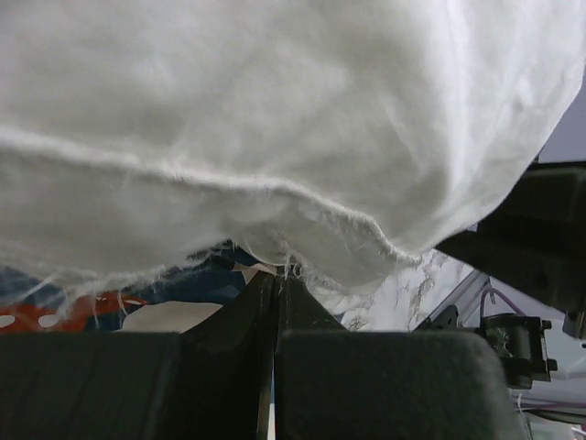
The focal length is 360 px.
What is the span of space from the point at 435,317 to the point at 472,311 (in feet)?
0.55

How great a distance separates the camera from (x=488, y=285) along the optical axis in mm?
760

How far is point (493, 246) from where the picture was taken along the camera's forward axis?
17.6 cm

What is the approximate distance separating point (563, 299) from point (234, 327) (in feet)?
0.48

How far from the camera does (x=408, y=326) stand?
49.5 cm

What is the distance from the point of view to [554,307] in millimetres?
153

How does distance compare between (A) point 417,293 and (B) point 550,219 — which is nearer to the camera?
(B) point 550,219

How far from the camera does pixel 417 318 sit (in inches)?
20.47

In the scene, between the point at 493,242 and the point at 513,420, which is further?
the point at 493,242

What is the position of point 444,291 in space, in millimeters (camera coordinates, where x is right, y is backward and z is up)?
(251, -606, -112)

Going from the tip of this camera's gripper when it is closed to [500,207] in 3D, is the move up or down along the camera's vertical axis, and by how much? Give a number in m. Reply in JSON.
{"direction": "up", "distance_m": 0.027}

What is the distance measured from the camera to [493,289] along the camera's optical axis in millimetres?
753

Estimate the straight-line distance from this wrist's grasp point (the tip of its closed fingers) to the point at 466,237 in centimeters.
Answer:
10.9

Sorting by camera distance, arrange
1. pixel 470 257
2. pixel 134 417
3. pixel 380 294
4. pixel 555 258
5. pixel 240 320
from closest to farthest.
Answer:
1. pixel 134 417
2. pixel 240 320
3. pixel 555 258
4. pixel 470 257
5. pixel 380 294

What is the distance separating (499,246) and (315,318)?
13.0 cm

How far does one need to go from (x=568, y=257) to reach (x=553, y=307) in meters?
0.02

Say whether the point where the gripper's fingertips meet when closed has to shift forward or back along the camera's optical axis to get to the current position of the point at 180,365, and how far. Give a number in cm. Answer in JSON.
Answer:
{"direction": "back", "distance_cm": 11.6}

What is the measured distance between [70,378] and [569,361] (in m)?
0.51

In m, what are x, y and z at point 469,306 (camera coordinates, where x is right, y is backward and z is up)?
(0.323, -0.667, -0.152)

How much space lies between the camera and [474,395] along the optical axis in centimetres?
3.0

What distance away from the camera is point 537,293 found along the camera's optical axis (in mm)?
158

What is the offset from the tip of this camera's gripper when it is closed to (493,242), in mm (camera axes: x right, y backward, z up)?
(105, -28, 10)

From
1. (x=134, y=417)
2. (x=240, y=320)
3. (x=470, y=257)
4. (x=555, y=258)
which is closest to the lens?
(x=134, y=417)

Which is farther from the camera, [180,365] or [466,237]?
[466,237]

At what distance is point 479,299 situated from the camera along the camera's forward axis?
71.5cm

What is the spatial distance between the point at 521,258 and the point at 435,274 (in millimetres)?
449

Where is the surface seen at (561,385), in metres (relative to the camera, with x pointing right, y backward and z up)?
(0.510, -0.682, -0.308)
